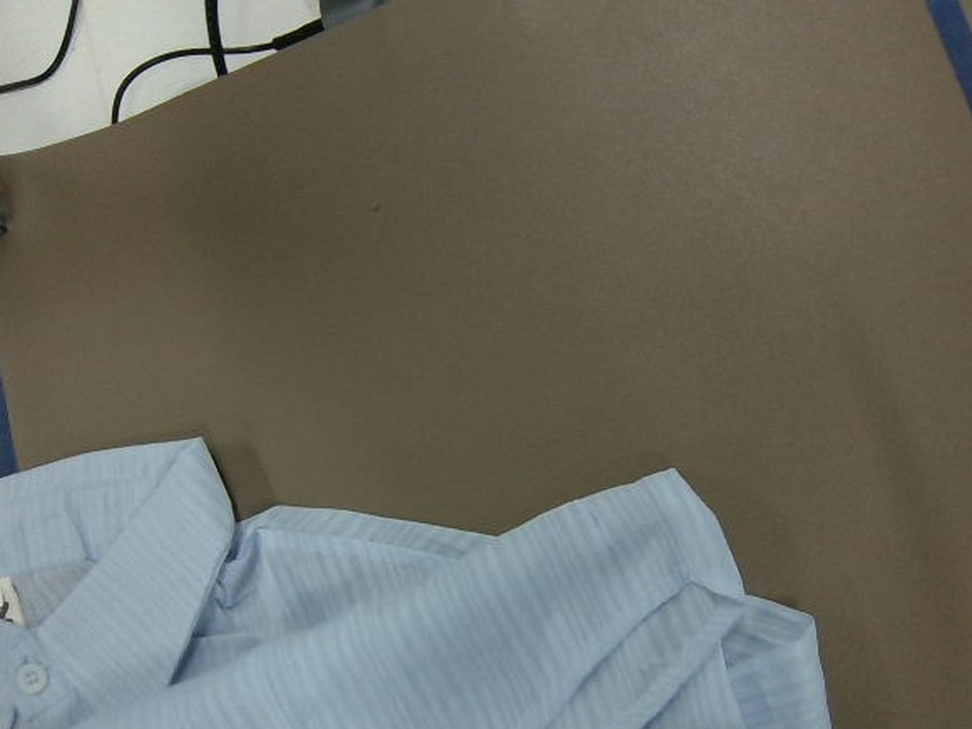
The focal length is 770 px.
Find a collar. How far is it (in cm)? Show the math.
Position in the image: (139, 510)
Opposite edges: (117, 448), (117, 704)
Span in the image = 704 - 448 = 256 px
Physical span ~ 10.0 cm
Depth = focal length * physical span / span in the image = 770 * 10.0 / 256 = 30.1 cm
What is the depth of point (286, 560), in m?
0.290
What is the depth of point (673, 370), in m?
0.272
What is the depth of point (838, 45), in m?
0.272
